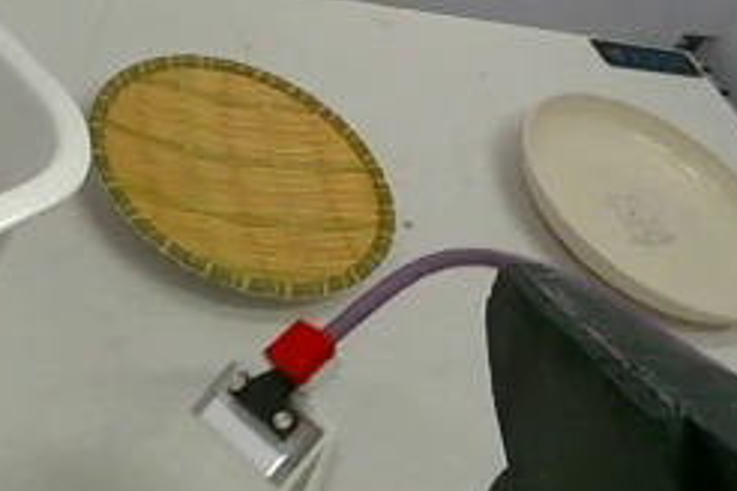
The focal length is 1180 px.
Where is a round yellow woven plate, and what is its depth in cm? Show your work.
Position in the image: (223, 160)
Edge pixels: (94, 110), (391, 245)
Apparent size = √((391 − 94)² + (245 − 110)²) = 326 px
Physical size ≈ 17.6 cm
Depth = focal length × physical size / apparent size = 1180 × 17.6 / 326 = 63.7 cm
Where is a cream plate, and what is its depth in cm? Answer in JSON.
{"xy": [636, 196], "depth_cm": 79.0}
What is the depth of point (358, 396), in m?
0.577
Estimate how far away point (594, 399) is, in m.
0.108
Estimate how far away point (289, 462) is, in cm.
38.1
